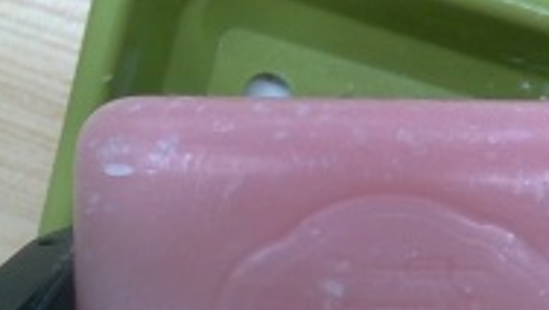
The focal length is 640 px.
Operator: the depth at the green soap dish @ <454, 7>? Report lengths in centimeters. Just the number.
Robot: 10
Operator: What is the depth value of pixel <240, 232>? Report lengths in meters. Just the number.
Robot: 0.07
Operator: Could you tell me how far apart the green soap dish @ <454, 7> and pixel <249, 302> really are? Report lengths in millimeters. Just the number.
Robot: 63
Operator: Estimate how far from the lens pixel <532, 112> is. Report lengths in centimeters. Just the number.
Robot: 6
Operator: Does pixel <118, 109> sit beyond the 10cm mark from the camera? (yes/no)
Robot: No.
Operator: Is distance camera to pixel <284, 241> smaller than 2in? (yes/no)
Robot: No.
